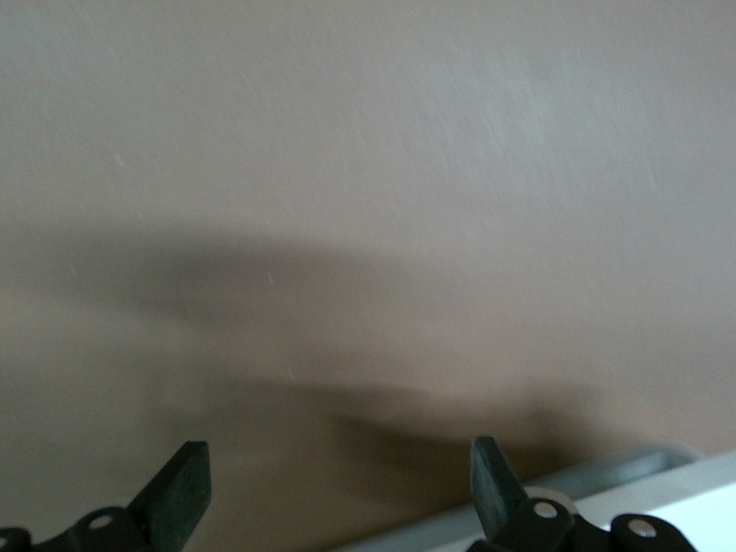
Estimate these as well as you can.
Q: I want to know how far the point at (x=553, y=455) is from the camera. [mm] Tell me briefly.
A: The depth of the point at (x=553, y=455) is 218 millimetres.
Q: Need depth of the point at (x=235, y=284) from the camera. [mm] Answer in a sentence.
A: Along the camera's viewing axis, the point at (x=235, y=284) is 198 millimetres out.
Q: How far away from the viewer does the drawer at pixel (x=644, y=489) sit in mm? Answer in a sentence.
A: The camera sees the drawer at pixel (x=644, y=489) at a depth of 191 millimetres.
Q: Tell me the distance from the viewpoint to the point at (x=475, y=129). [mm] Answer in a sentence.
A: The camera sees the point at (x=475, y=129) at a depth of 186 millimetres.
Q: nearer the camera? the point at (x=225, y=97) or the point at (x=582, y=385)
Answer in a sentence.
A: The point at (x=225, y=97) and the point at (x=582, y=385) differ in depth, and the closer of them is the point at (x=225, y=97).
Q: How much distance lies between the point at (x=608, y=130) and the point at (x=475, y=129), point to point in mm? Answer in a sentence.
A: The actual distance between the point at (x=608, y=130) and the point at (x=475, y=129) is close to 57 millimetres.
Q: Quick one: depth of the point at (x=608, y=130) in mm? Answer in a sentence.
A: Seen from the camera, the point at (x=608, y=130) lies at a depth of 187 millimetres.
Q: For this image, determine the depth of the point at (x=291, y=247). [mm] Tell me briefly.
A: The point at (x=291, y=247) is at a depth of 195 millimetres.
